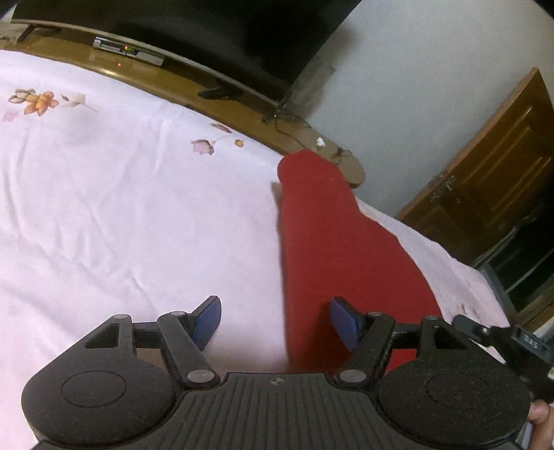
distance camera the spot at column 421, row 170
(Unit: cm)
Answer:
122.0 centimeters.
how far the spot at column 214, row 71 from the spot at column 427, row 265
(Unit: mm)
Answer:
763 millimeters.
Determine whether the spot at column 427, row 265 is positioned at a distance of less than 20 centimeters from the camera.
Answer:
No.
